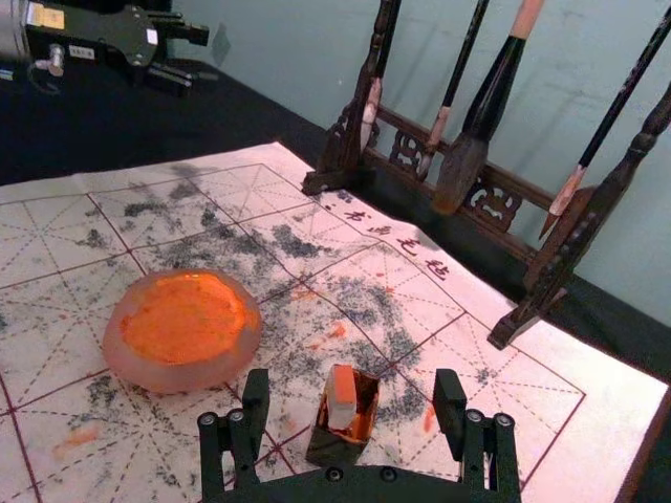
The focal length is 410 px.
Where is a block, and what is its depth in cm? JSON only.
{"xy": [341, 403], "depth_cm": 17.1}
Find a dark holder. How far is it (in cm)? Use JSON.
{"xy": [333, 451], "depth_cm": 20.2}
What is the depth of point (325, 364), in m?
0.271
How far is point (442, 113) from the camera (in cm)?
34.7
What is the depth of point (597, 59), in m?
0.370
